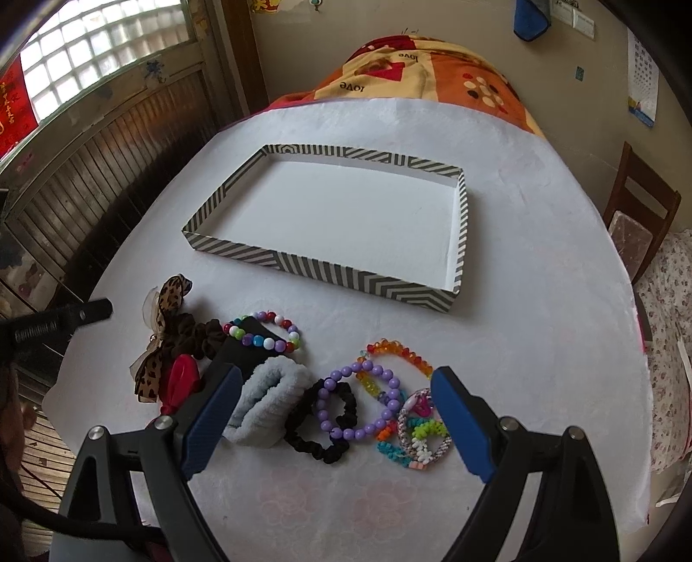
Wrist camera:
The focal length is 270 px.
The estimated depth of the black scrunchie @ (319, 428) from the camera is 19.5 cm.
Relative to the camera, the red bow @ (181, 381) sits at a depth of 19.7 cm.
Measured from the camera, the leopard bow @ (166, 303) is 23.7 cm away.
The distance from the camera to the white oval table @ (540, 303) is 23.5 cm.
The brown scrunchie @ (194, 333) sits 23.3 cm from the camera.
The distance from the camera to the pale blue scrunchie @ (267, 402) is 17.0 cm.
